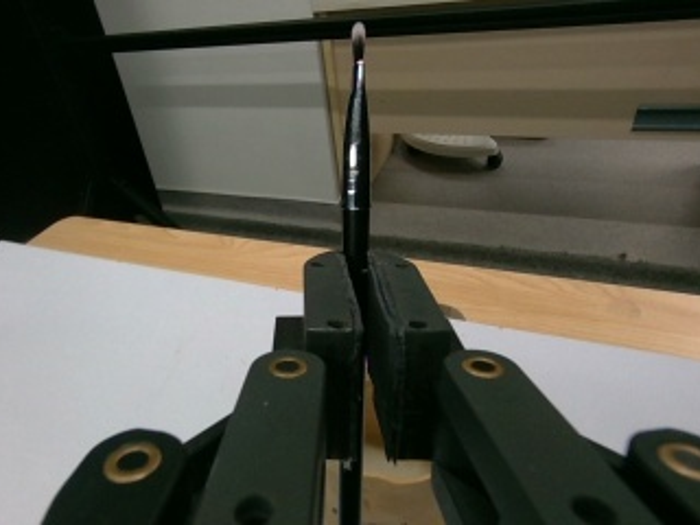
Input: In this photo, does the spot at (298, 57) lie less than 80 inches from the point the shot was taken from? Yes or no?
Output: Yes.
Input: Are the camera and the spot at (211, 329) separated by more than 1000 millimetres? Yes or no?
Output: No.
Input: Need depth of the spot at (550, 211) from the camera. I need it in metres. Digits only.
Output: 1.620
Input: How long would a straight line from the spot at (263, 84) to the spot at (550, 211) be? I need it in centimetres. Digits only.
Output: 101.5
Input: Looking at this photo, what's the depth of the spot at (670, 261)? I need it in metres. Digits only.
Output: 1.377
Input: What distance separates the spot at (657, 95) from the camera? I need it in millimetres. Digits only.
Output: 1187
